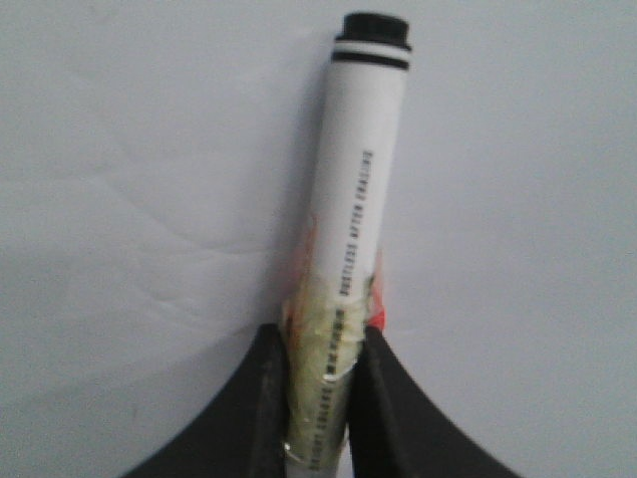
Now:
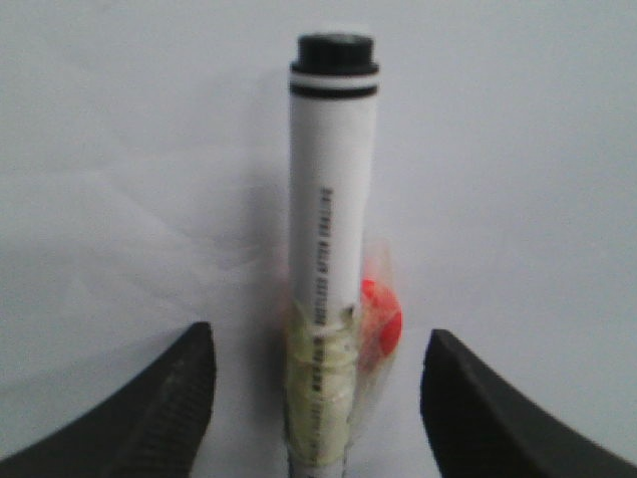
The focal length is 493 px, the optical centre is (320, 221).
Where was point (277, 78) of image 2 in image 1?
[284, 82]
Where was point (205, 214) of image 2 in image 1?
[208, 219]
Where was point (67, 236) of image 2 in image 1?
[67, 242]
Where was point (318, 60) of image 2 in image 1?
moved
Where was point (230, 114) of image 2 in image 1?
[235, 118]
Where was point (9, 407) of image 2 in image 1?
[6, 415]
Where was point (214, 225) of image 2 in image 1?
[217, 230]
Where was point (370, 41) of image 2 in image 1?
moved
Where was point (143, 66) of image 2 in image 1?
[147, 69]
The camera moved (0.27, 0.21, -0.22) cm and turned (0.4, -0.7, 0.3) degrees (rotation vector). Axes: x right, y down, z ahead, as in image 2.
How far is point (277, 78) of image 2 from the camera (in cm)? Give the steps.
In image 1: (284, 82)
Lens distortion: small
Corrected for the turn = (284, 82) rotated by (-0.4, 0.7, -0.3) degrees = (289, 86)
Parallax in x = 289 - 277 = 12 px
Pixels from centre = 289 - 320 = -31 px
Depth = (focal length * move right - pixels from centre * move ahead) / parallax = (493 * 0.27 - (-31) * (-0.22)) / 12 = (133.11 - 6.82) / 12 = 126.29 / 12 = 10.5 cm
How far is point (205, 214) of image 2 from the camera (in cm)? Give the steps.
In image 1: (208, 219)
Lens distortion: small
Corrected for the turn = (208, 219) rotated by (-0.4, 0.7, -0.3) degrees = (214, 223)
Parallax in x = 214 - 205 = 9 px, too small to triangulate
Depth by eye ≈ 11.0 cm
